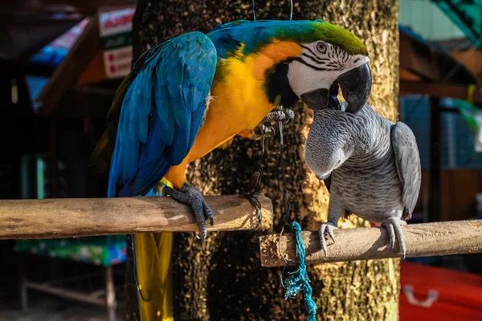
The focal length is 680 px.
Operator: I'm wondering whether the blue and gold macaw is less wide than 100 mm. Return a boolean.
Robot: false
